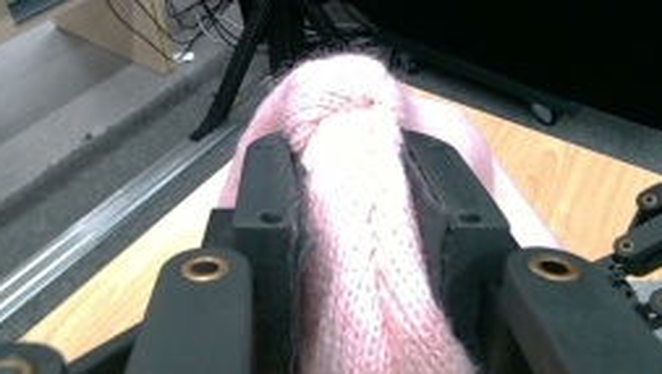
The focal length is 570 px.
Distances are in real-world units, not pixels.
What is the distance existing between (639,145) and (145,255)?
1280 millimetres

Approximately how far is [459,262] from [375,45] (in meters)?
1.674

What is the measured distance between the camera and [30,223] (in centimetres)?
125.8

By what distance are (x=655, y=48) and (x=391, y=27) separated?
0.660 meters

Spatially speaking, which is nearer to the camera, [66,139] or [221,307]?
[221,307]

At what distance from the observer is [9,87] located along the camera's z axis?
5.307 feet

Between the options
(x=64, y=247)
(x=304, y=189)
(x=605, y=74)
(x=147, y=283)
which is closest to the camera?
(x=304, y=189)

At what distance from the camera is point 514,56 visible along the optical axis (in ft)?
4.690

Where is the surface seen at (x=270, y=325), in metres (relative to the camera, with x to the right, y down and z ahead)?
(-0.008, 0.019, 0.079)

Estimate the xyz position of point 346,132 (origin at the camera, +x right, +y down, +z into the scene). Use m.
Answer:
(0.002, -0.009, 0.097)

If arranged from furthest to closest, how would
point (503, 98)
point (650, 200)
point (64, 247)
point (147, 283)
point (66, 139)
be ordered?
1. point (503, 98)
2. point (66, 139)
3. point (64, 247)
4. point (147, 283)
5. point (650, 200)

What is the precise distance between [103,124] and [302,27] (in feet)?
1.977

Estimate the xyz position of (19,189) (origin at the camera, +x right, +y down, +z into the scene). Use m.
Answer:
(-0.759, 0.007, 1.330)

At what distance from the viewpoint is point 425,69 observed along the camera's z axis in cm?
166.8

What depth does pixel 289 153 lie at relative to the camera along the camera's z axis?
0.095 metres

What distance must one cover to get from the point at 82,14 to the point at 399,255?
1.879 metres

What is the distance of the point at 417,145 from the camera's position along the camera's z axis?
9.9cm

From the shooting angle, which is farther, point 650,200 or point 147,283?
point 147,283

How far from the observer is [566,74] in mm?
1377

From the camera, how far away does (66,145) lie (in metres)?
1.439

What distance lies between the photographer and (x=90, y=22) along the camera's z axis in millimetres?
1700

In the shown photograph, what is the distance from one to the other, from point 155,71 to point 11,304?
816 millimetres

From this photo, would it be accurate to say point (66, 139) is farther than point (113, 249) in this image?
Yes
